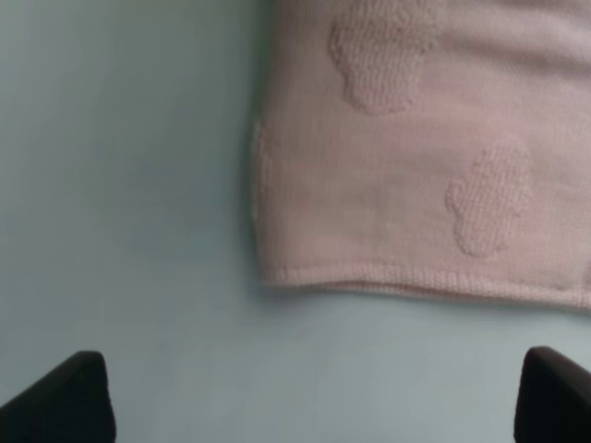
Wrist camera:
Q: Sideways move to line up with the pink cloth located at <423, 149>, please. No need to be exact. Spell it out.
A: Right: thirty-nine millimetres.
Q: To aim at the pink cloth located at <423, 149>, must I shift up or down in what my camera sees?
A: Up.
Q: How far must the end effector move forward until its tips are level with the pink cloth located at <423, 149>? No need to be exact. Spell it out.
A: Seventy-one millimetres.
